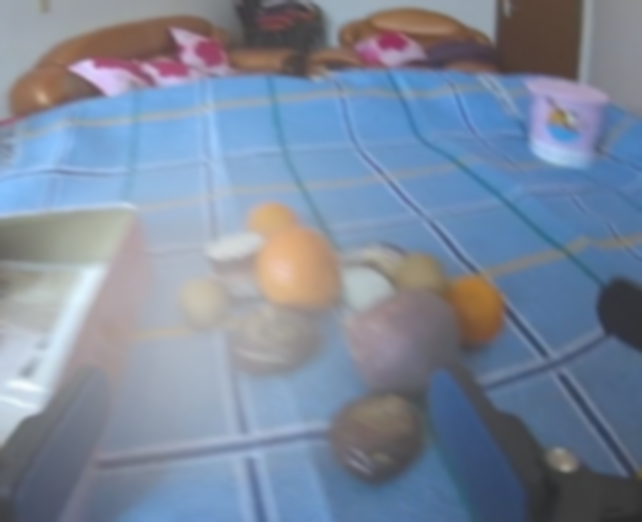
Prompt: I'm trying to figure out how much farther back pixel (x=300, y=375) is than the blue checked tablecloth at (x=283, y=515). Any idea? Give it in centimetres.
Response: 6.0 cm

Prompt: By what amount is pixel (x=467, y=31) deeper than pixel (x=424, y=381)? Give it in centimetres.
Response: 322.5 cm

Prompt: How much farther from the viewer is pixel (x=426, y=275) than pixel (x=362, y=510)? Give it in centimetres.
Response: 6.8 cm

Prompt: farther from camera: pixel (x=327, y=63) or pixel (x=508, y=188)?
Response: Pixel (x=327, y=63)

